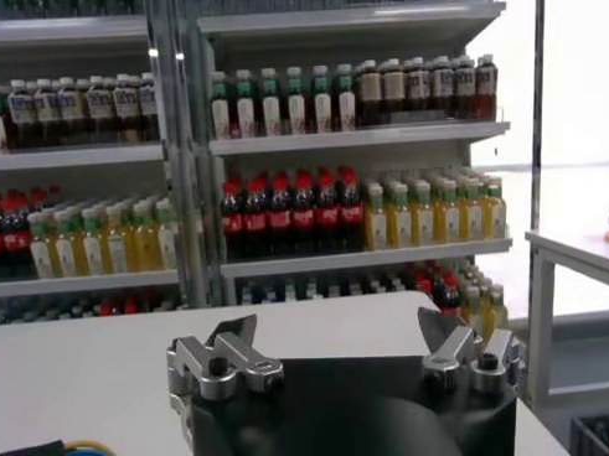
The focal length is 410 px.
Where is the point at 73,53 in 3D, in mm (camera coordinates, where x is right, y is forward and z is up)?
(-716, 1325, 542)

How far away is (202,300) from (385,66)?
84.3cm

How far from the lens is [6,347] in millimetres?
613

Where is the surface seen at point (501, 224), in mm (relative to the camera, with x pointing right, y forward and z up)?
(604, 1219, 10)

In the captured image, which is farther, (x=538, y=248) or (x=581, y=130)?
(x=581, y=130)

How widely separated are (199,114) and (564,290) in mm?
1790

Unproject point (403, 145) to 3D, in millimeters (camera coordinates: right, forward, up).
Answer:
(370, 1510, 306)

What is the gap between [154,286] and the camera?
1405 mm

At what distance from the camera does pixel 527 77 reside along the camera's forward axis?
1.60 m

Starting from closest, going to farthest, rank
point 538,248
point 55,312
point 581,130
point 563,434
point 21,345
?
point 21,345 < point 538,248 < point 563,434 < point 55,312 < point 581,130

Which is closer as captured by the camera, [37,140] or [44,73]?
[37,140]

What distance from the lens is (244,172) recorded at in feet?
4.92

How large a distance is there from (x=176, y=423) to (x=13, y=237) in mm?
1073

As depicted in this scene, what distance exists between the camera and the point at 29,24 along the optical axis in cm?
115.3

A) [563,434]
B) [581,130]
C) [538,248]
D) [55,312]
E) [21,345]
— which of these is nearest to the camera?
[21,345]

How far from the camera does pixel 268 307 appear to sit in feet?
2.20

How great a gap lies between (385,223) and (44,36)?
1074mm

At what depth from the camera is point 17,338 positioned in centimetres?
63.9

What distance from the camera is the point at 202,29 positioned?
1124 millimetres

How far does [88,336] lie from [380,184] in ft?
3.20

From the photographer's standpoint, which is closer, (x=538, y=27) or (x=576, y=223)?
(x=538, y=27)

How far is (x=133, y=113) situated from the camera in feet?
3.94

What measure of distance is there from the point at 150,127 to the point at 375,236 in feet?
2.39
